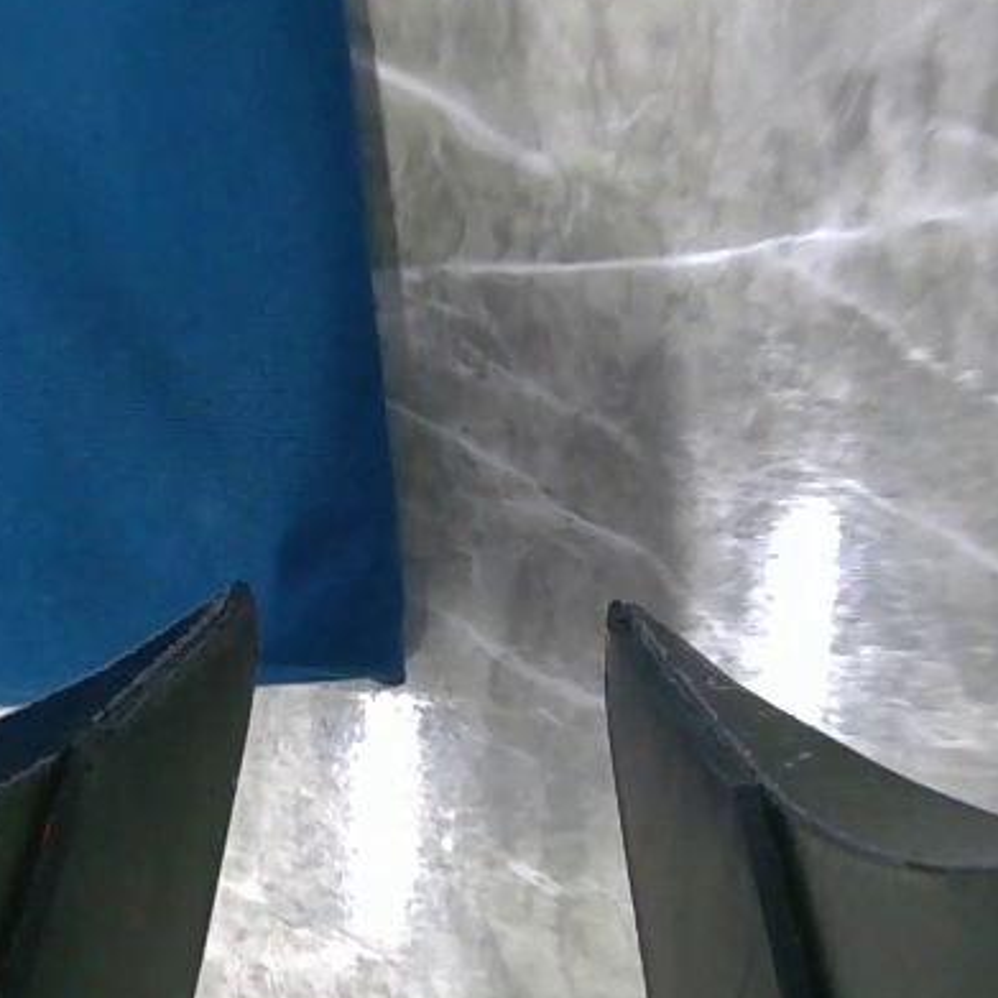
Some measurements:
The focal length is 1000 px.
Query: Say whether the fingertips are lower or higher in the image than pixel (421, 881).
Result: higher
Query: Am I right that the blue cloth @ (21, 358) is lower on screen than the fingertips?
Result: no
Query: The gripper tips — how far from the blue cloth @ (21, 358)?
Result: 0.095 metres
